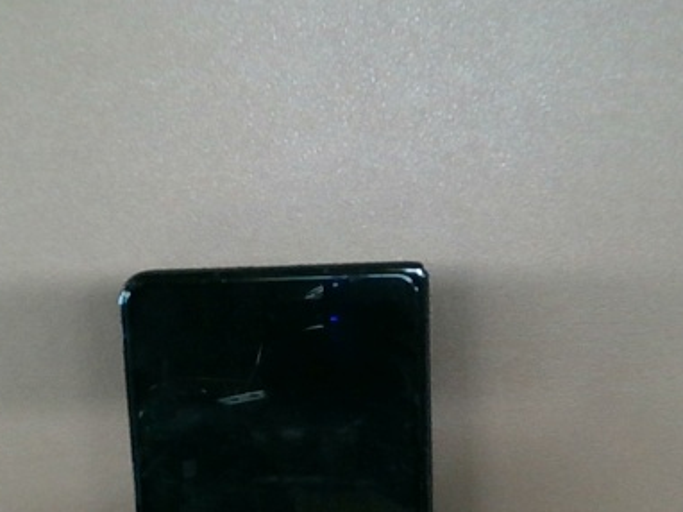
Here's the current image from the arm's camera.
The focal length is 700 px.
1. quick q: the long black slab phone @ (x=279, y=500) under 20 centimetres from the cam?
yes
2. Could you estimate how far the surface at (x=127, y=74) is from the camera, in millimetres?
Looks like 162 millimetres.
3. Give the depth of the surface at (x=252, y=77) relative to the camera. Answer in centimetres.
16.3 centimetres or so.
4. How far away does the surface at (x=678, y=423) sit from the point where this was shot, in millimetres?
Depth: 169 millimetres.
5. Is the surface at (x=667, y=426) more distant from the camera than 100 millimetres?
yes
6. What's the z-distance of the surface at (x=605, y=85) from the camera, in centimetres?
Around 16.3 centimetres.
